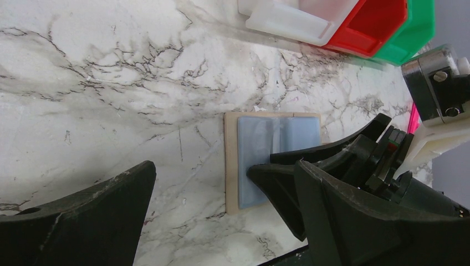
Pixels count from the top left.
1. How far does the hand need to go straight ahead to be even with the white bin @ (306, 20) in centimeters?
Roughly 16.6 cm.
2. how much to nudge the hand left or right for the white bin @ (306, 20)
(in centimeters)
Right by 7.9 cm.
